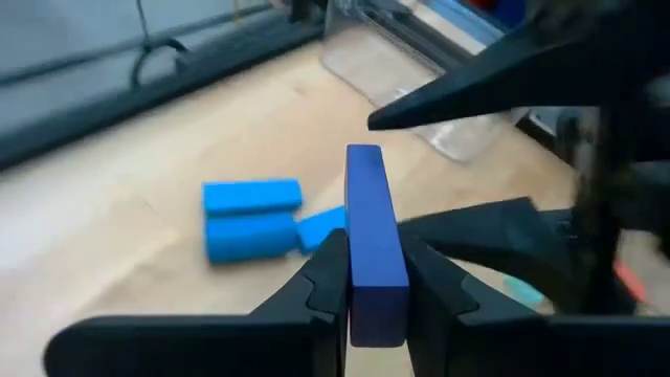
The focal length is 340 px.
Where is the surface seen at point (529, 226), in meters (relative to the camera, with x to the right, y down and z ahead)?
(0.085, 0.016, 0.149)

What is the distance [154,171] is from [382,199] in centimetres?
22.8

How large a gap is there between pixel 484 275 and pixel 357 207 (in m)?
0.25

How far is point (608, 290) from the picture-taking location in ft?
0.46

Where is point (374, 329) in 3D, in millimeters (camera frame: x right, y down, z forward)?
(9, 33, 82)

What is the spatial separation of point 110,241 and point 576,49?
10.59 inches

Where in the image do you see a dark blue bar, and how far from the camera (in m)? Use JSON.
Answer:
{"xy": [374, 246], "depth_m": 0.088}

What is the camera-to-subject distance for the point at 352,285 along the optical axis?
0.08 m

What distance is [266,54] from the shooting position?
0.39 metres

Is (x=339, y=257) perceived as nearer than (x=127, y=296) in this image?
Yes

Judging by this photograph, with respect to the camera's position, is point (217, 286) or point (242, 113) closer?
point (217, 286)

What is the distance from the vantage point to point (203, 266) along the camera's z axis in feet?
0.78

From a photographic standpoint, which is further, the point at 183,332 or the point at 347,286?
the point at 347,286

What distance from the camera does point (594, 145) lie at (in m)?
0.12

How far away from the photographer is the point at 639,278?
0.37 metres

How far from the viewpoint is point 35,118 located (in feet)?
0.80

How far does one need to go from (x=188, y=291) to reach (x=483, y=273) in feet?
0.81

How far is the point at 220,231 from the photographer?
225 millimetres
